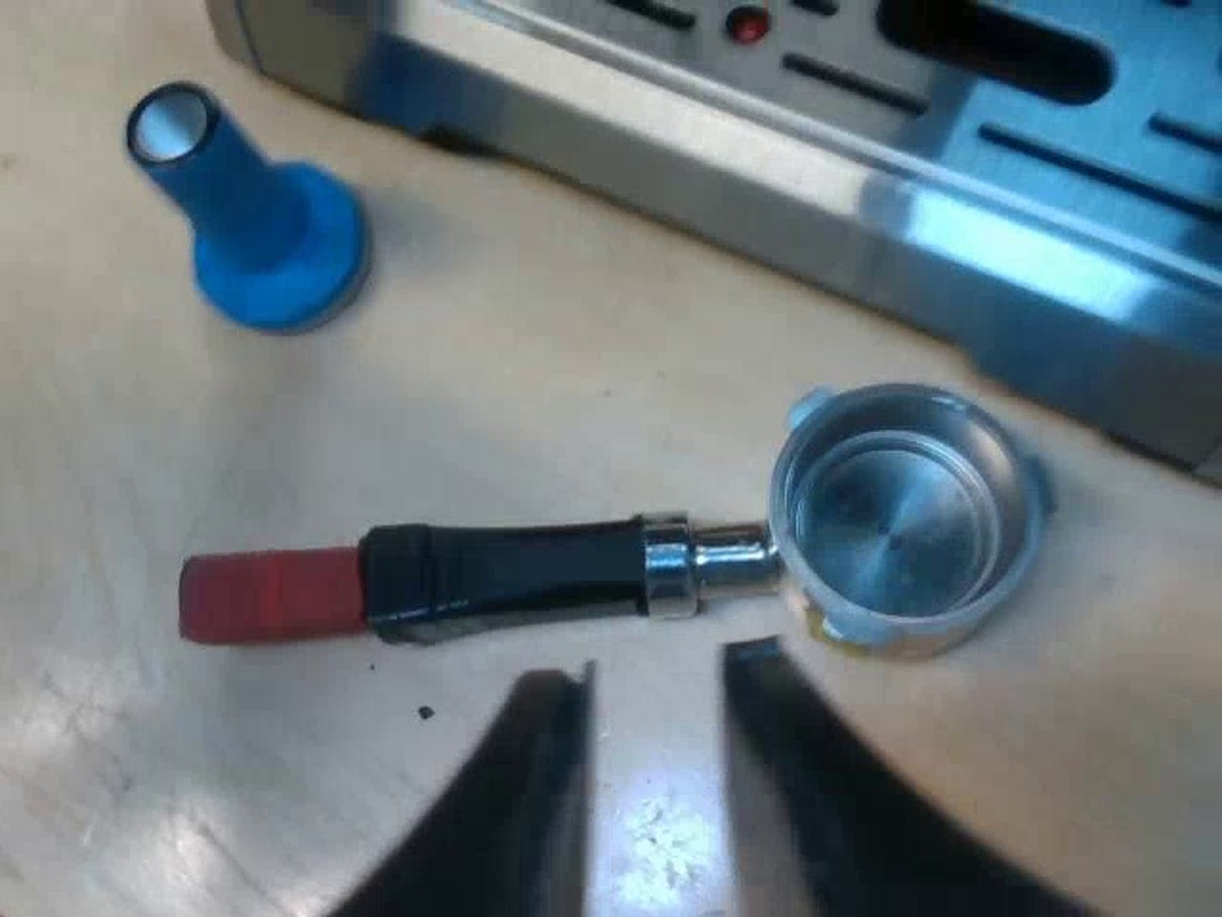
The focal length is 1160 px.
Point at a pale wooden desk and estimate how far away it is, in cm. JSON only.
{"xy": [573, 383], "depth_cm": 32.4}
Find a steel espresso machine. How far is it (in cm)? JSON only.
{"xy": [860, 134], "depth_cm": 26.9}
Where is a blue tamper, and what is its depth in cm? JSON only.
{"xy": [258, 211], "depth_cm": 30.6}
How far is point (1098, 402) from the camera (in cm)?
28.1
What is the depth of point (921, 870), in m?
0.07
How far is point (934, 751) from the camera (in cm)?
28.5
